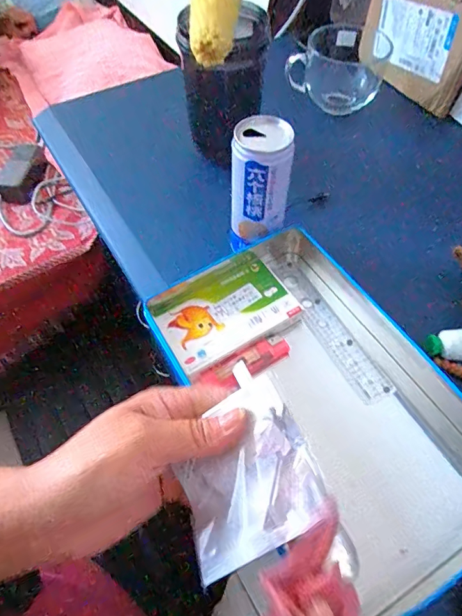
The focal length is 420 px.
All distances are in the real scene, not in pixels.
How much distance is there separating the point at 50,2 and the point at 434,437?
165.5cm

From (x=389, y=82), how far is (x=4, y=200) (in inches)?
29.74

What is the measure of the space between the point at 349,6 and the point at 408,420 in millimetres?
699

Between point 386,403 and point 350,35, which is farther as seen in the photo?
point 350,35

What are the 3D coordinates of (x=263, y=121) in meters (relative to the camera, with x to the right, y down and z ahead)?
(0.026, -0.151, 0.339)

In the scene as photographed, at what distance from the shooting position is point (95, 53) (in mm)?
1180

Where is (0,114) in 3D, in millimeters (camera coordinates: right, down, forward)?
(-607, -510, 1100)

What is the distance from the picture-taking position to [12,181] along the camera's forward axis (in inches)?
33.93

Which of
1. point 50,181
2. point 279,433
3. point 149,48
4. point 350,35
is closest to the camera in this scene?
point 279,433

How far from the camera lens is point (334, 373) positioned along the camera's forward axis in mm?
357

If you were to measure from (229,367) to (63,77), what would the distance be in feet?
3.942

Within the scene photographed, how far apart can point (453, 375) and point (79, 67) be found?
127.2 cm

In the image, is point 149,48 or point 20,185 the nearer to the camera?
point 20,185

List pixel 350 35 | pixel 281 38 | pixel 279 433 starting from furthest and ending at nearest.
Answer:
pixel 281 38
pixel 350 35
pixel 279 433

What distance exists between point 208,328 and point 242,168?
138 mm

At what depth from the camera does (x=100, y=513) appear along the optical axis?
0.202 meters

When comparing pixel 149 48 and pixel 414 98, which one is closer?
pixel 414 98

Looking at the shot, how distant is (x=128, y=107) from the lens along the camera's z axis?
2.026 feet

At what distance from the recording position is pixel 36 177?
87.3 cm

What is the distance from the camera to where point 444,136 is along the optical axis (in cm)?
59.0

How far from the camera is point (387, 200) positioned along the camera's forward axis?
2.141 feet

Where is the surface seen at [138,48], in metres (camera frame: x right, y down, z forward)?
(-0.257, -0.723, 1.164)

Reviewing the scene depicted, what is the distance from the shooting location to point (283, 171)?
1.124 feet
